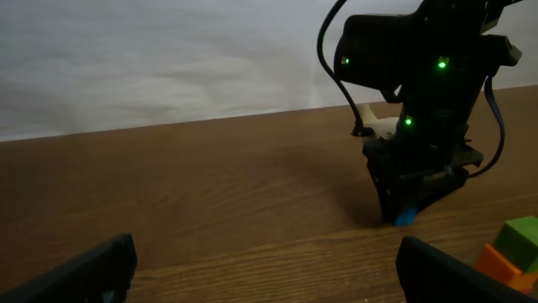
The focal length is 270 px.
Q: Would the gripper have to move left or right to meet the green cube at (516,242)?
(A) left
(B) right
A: B
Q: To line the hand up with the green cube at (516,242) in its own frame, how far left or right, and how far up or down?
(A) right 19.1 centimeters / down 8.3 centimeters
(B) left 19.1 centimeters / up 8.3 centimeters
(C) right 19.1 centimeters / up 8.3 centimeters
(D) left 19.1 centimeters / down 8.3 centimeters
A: A
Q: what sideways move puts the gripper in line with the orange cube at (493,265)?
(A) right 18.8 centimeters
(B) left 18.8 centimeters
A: A
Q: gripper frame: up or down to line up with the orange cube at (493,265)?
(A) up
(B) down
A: B
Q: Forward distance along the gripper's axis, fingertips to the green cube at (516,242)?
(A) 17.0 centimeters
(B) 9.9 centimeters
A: B
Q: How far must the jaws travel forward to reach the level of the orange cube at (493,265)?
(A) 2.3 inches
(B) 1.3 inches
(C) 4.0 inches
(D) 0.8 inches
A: C
